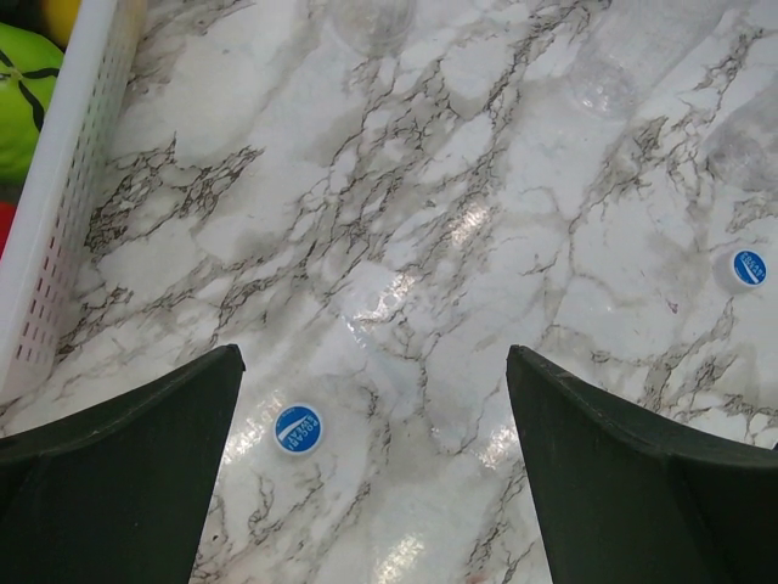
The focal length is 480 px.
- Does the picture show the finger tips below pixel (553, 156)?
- Yes.
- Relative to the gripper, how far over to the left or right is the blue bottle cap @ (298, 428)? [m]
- Left: 0.045 m.
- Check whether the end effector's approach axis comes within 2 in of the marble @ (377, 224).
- No.
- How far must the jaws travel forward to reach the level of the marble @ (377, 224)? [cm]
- 15.7 cm.
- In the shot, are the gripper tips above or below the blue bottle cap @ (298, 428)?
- Above.
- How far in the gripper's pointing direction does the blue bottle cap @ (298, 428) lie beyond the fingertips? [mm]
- 32 mm.
